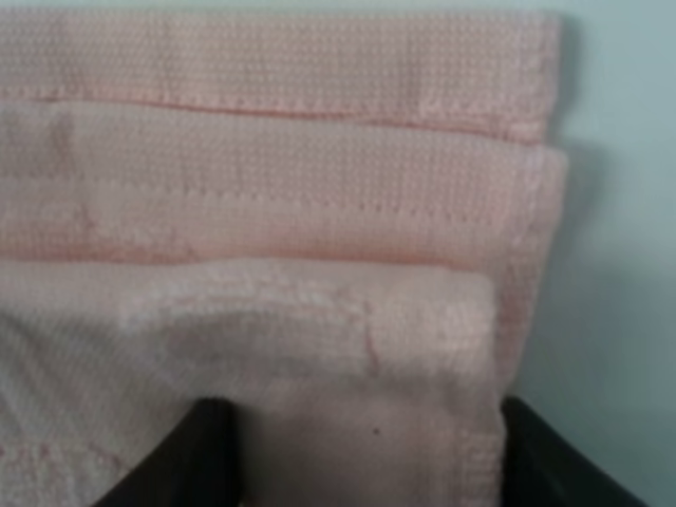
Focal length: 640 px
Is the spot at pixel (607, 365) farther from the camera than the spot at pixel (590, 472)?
Yes.
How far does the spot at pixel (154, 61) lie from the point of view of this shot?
Approximately 4.2 inches.
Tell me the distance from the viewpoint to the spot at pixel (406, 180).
Approximately 4.1 inches.
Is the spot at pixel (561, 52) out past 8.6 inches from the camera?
No.
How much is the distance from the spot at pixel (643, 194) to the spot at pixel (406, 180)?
Approximately 1.5 inches.
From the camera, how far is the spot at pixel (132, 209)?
Approximately 4.4 inches.
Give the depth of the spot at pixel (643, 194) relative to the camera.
Approximately 4.1 inches.
